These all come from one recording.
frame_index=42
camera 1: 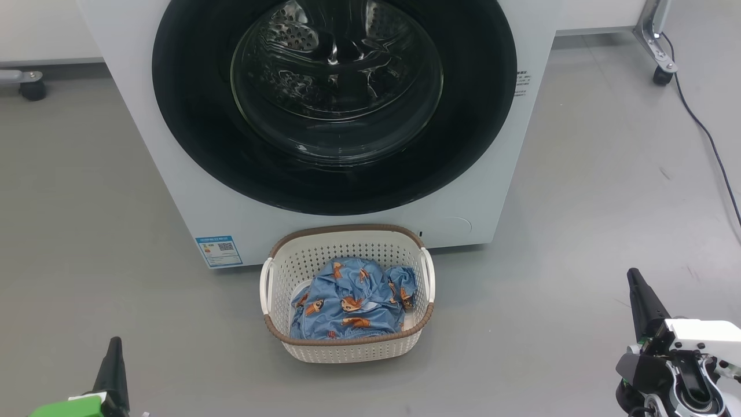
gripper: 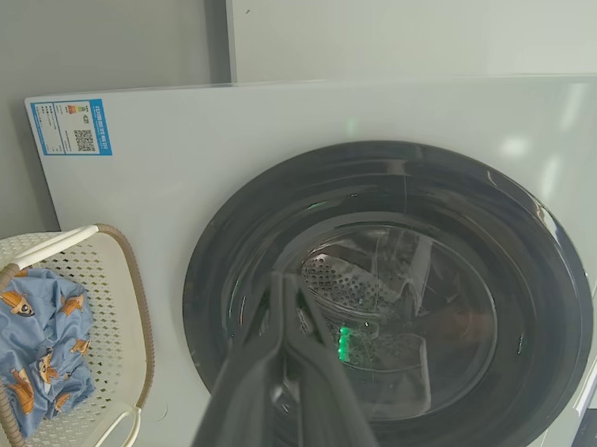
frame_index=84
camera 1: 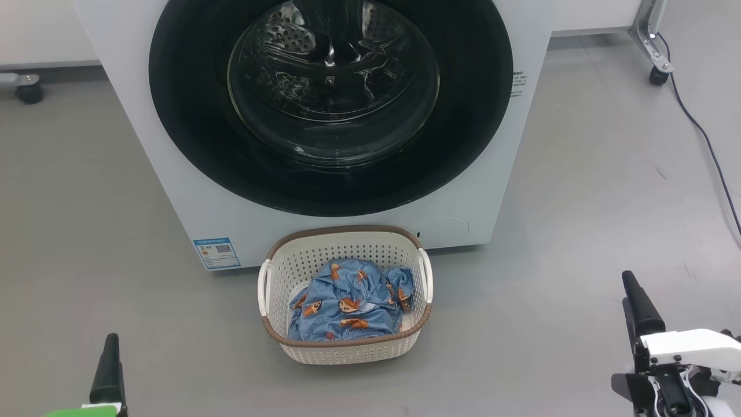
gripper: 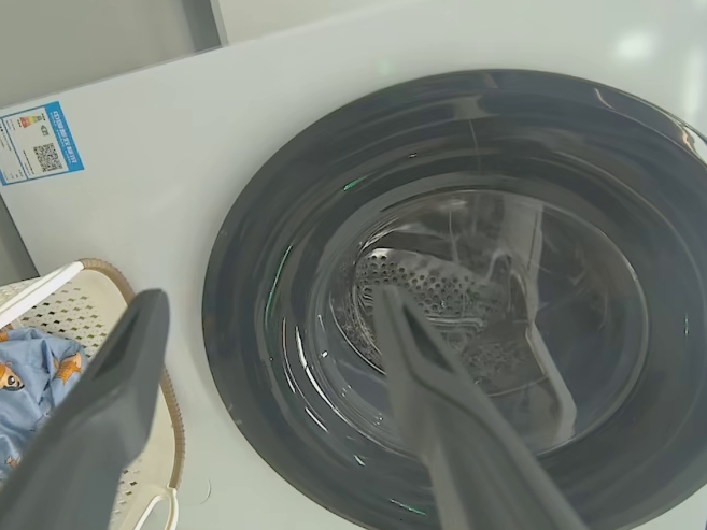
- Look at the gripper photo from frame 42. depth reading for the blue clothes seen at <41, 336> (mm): 429
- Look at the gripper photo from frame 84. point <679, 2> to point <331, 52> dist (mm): 233
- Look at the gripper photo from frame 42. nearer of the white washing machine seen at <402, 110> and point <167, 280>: white washing machine seen at <402, 110>
